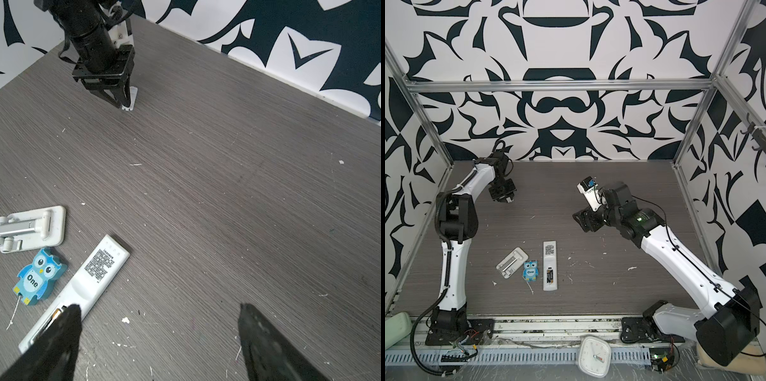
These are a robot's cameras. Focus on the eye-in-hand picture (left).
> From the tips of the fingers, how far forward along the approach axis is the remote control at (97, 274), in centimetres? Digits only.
17.0
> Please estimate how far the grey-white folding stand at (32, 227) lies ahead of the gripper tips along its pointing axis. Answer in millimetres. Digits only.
230
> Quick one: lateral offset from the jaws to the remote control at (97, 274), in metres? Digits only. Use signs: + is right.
-0.090
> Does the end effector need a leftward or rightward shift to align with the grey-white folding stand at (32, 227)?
left
